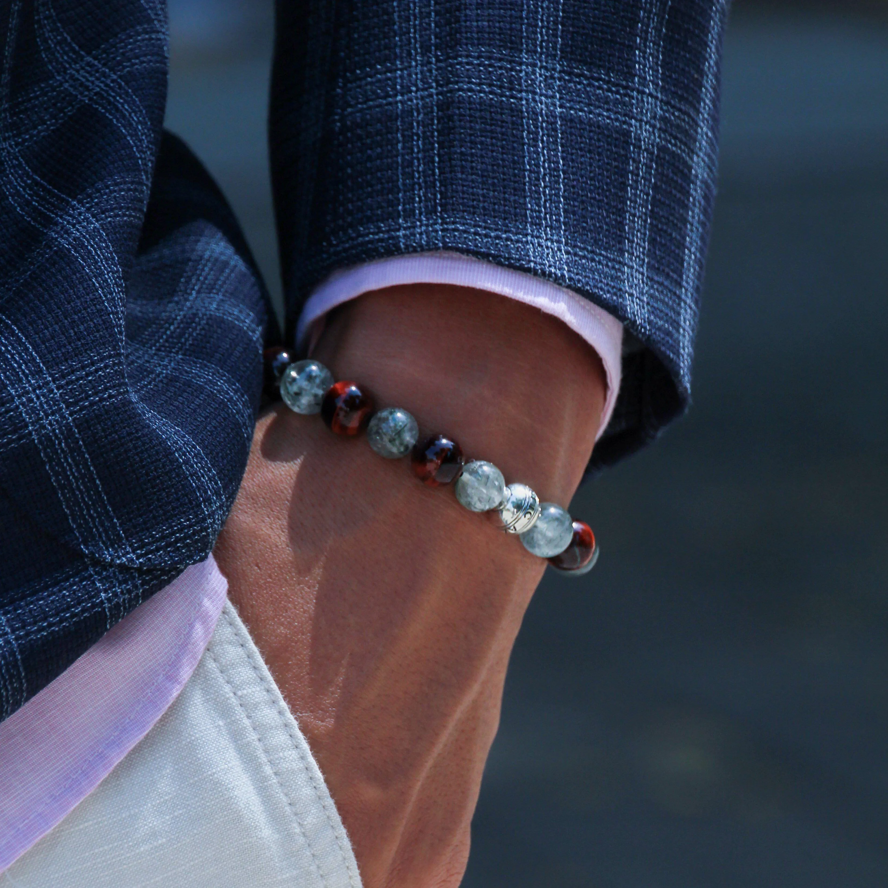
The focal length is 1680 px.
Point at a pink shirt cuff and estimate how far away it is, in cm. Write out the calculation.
Pixel: (475, 279)
Endpoints: (326, 279), (622, 329)
Span in the image = √((622 - 326)² + (329 - 279)²) = 300 px
Real span ≈ 5.7 cm
Distance from the camera = focal length × real span / span in the image = 1680 × 5.7 / 300 = 31.9 cm
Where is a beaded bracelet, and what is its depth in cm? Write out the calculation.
Pixel: (432, 459)
Endpoints: (265, 358), (598, 558)
Span in the image = √((598 - 265)² + (558 - 358)²) = 388 px
Real span ≈ 7.4 cm
Distance from the camera = focal length × real span / span in the image = 1680 × 7.4 / 388 = 32.0 cm
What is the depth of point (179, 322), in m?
0.32
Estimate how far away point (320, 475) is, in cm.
32.0
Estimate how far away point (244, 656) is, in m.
0.30
